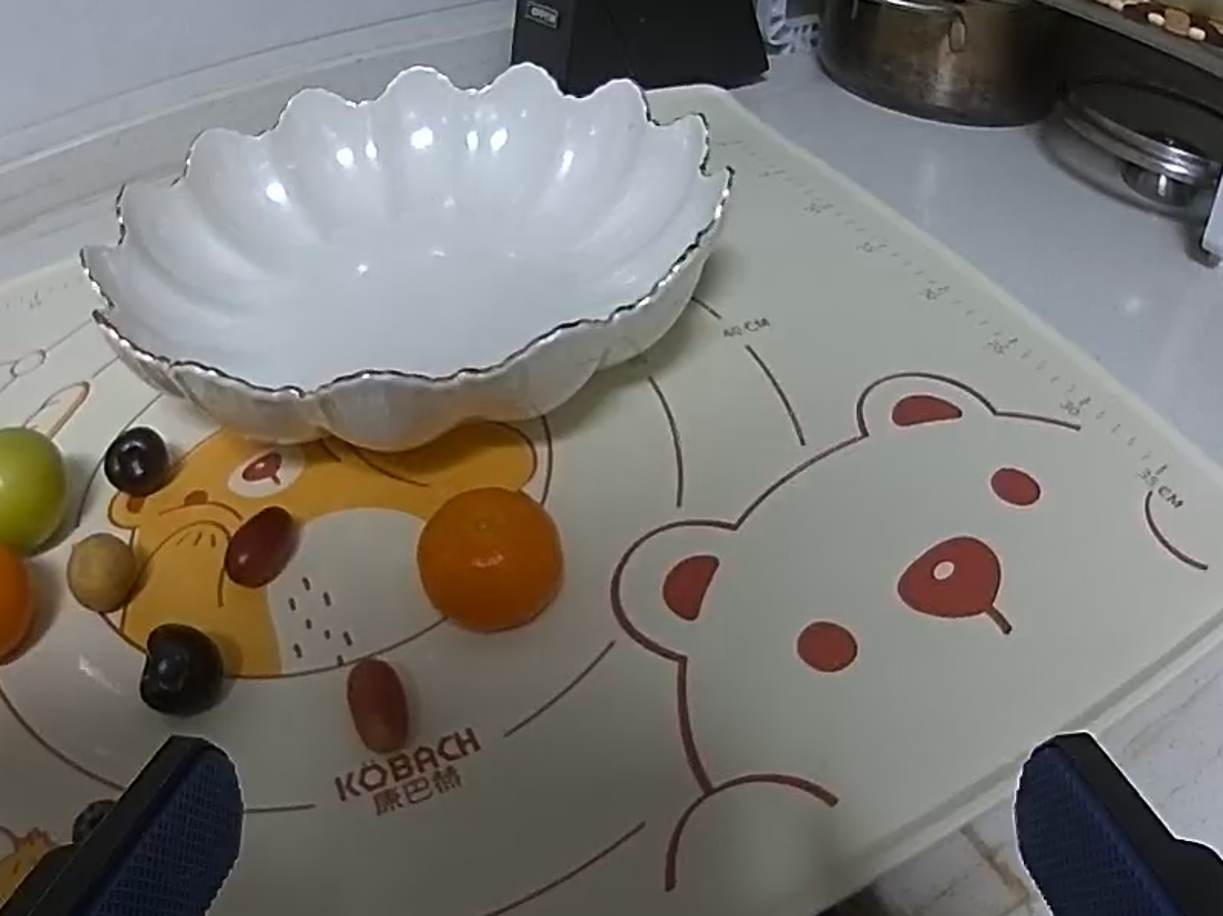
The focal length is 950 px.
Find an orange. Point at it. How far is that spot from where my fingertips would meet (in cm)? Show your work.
Where the fingertips would meet: pixel (633, 726), depth ≈ 12.9 cm
Orange: pixel (489, 556), depth ≈ 28.5 cm
Forward = object depth - fingertip depth = 28.5 - 12.9 = 15.6 cm
Right of the fingertips ≈ -4.2 cm
Down from the fingertips ≈ -0.9 cm
Distance = √(forward² + right² + down²) = √(15.6² + (-4.2)² + (-0.9)²) = 16.2 cm
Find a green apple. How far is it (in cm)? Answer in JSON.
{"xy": [13, 480], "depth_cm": 30.1}
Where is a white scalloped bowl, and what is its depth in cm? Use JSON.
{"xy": [386, 271], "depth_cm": 45.6}
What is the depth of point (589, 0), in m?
0.546
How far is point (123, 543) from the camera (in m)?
0.307
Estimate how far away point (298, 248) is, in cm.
46.4
